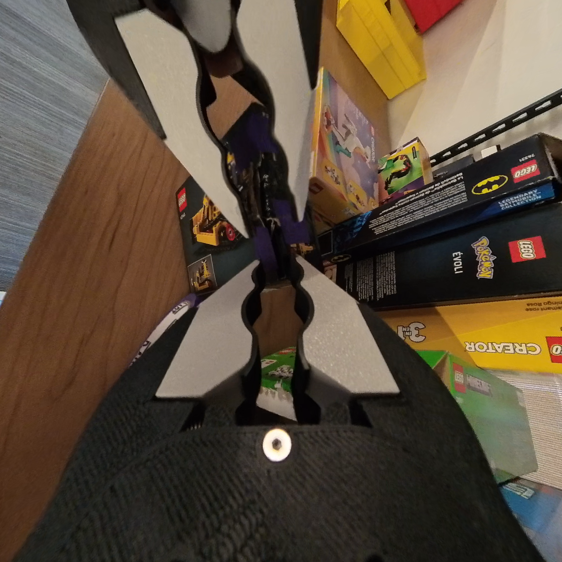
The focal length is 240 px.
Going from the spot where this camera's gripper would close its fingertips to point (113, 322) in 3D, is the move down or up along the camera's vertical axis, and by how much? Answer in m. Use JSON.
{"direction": "down", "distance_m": 0.049}

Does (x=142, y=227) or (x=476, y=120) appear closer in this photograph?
(x=142, y=227)

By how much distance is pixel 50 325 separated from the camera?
0.180 m

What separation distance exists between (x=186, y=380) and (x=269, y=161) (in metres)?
0.142

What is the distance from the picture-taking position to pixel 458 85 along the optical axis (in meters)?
0.596

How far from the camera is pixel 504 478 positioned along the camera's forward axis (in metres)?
0.205

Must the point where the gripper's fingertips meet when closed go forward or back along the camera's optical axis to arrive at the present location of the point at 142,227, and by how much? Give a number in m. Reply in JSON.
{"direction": "forward", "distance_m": 0.079}

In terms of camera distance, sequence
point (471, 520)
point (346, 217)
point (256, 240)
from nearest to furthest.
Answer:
point (471, 520) → point (256, 240) → point (346, 217)

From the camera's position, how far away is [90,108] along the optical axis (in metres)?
1.268

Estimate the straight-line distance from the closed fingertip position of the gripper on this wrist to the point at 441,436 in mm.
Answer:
117

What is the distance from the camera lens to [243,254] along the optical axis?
170mm

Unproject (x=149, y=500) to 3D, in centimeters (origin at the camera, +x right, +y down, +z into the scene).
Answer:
(-2.4, 4.0, 4.3)

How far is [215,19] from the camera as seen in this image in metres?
0.111

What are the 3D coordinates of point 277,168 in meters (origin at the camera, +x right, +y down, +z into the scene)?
(-0.002, -0.076, 0.160)

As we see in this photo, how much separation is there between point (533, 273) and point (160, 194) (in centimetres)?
35.0

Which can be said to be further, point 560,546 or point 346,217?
point 346,217

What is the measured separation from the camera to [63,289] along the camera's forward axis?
0.189 m

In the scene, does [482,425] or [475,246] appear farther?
[475,246]

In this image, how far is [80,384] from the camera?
185 mm

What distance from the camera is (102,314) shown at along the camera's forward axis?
20.1cm

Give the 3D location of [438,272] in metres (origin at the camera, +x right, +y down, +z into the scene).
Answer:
(0.167, -0.009, 0.251)

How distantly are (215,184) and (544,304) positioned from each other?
274 millimetres

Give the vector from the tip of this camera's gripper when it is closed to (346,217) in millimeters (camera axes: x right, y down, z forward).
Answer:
(96, -79, 187)

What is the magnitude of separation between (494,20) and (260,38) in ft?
2.896

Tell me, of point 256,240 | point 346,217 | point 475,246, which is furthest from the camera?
point 346,217

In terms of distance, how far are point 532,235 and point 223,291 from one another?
0.861 feet

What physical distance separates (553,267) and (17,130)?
5.885 feet
